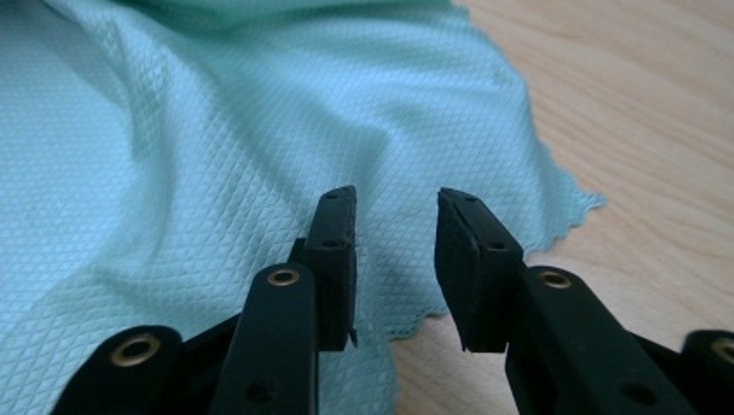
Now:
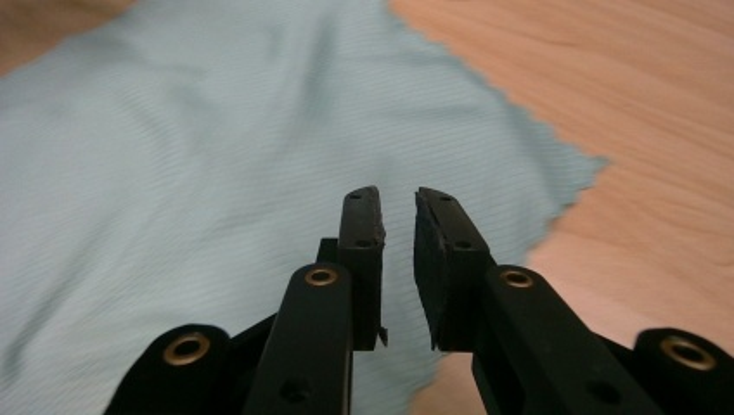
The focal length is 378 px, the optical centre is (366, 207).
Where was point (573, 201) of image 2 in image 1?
[576, 222]
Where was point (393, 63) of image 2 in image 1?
[376, 51]
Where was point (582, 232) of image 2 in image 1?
[586, 257]
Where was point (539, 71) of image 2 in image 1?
[539, 67]
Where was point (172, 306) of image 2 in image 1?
hidden
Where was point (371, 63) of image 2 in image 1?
[350, 50]
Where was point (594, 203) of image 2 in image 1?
[599, 223]
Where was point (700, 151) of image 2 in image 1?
[709, 164]
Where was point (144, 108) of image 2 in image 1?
[75, 98]
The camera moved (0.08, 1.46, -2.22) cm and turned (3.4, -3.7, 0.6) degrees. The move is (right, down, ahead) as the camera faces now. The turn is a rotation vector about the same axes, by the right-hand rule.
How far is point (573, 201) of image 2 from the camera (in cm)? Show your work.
Match in image 1: (576, 222)
Lens distortion: small
Corrected for the turn = (576, 222) rotated by (-3.4, 3.7, -0.6) degrees = (610, 243)
Shift in y = 243 - 201 = 42 px
Pixels from centre = 243 - 207 = 36 px
Depth = (focal length * move down - pixels from centre * move ahead) / shift = (378 * 1.46 - 36 * (-2.22)) / 42 = (551.88 - (-79.92)) / 42 = 631.8 / 42 = 15.0 cm
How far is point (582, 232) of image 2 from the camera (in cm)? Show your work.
Match in image 1: (586, 257)
Lens distortion: small
Corrected for the turn = (586, 257) rotated by (-3.4, 3.7, -0.6) degrees = (623, 280)
Shift in y = 280 - 232 = 48 px
Pixels from centre = 280 - 207 = 73 px
Depth = (focal length * move down - pixels from centre * move ahead) / shift = (378 * 1.46 - 73 * (-2.22)) / 48 = (551.88 - (-162.06)) / 48 = 713.94 / 48 = 14.9 cm
